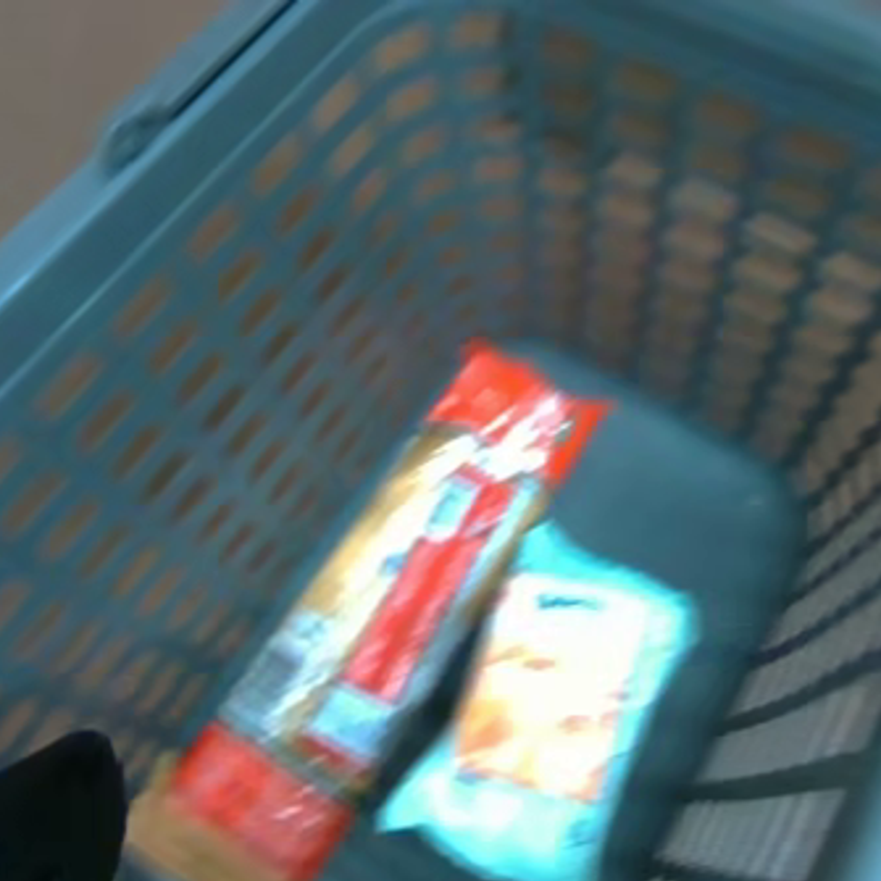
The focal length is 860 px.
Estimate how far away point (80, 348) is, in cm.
27.4
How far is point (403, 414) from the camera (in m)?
0.479
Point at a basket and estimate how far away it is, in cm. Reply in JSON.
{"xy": [808, 224], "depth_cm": 33.4}
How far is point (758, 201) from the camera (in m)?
0.339
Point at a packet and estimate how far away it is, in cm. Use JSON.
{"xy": [511, 790], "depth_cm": 30.4}
